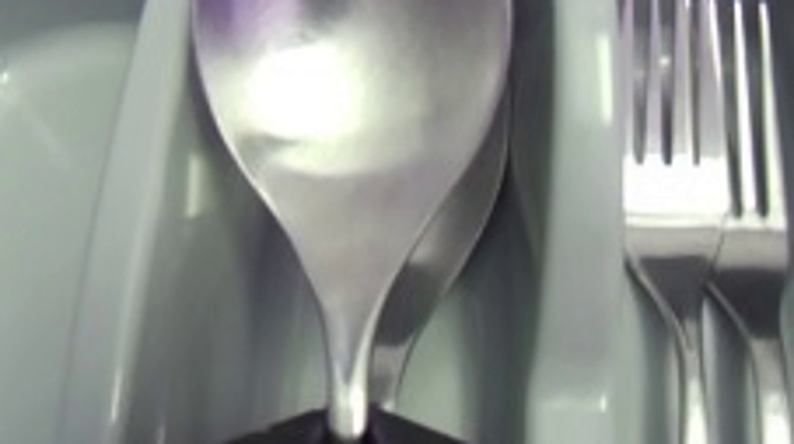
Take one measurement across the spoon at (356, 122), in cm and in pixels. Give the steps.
Real size ≈ 3.6 cm
Edge pixels: (215, 122), (491, 122)
Size in pixels = 491 - 215 = 276 px
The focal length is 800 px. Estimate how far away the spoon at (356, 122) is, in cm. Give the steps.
Depth = focal length × real size / size in pixels = 800 × 3.6 / 276 = 10.4 cm
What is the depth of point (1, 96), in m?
0.18
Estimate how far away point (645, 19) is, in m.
0.15
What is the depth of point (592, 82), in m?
0.11
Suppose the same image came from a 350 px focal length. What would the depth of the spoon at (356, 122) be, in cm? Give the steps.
Depth = focal length × real size / size in pixels = 350 × 3.6 / 276 = 4.6 cm
